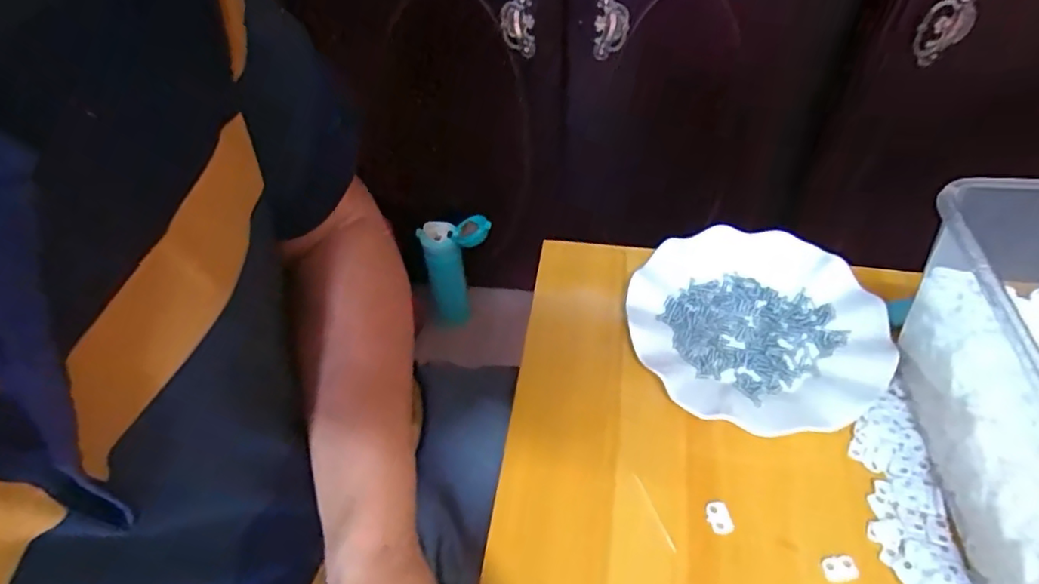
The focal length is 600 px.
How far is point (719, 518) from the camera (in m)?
0.372
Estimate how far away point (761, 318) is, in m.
0.443
